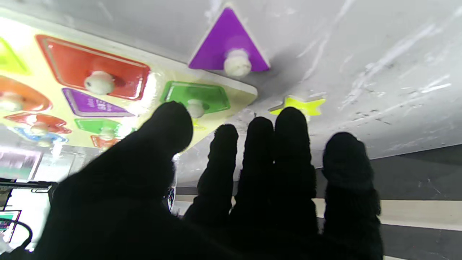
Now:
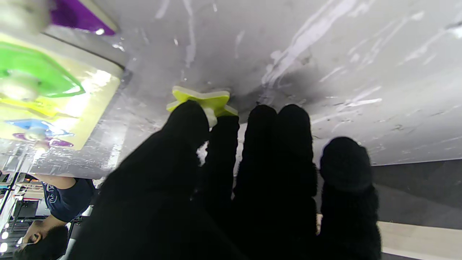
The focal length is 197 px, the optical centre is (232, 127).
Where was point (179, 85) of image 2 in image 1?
[291, 94]
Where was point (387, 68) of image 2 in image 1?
[455, 61]
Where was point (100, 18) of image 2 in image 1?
[263, 62]
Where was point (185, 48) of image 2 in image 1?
[306, 71]
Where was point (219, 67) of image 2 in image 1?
[324, 79]
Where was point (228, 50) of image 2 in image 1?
[336, 67]
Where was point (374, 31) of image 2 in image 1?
[444, 41]
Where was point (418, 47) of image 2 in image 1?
out of view
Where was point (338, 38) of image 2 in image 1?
[417, 49]
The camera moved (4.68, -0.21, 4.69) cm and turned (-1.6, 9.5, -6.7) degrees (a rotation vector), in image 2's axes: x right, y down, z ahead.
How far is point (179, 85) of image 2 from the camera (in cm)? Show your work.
Match in image 1: (291, 94)
Lens distortion: small
With the camera's turn undone = (291, 94) rotated by (1.6, -9.5, 6.7) degrees = (261, 95)
Parallax in x = 261 − 179 = 82 px
Pixels from centre = 261 − 232 = 29 px
Depth = (focal length × move right − pixels from centre × move ahead) / parallax = (197 × 4.68 − 29 × 4.69) / 82 = (921.96 − 136.01) / 82 = 785.95 / 82 = 9.6 cm
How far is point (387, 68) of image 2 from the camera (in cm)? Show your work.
Match in image 1: (455, 61)
Lens distortion: too large to triangulate
Estimated depth ≈ 8.2 cm
